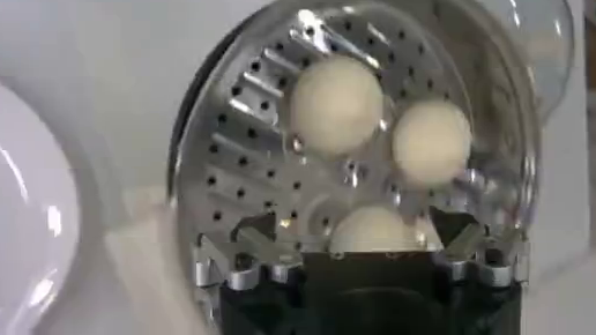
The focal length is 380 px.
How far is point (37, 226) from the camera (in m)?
0.34
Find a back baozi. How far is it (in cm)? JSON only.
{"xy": [370, 231], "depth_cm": 31.0}
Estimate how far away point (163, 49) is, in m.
0.39
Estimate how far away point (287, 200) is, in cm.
31.0
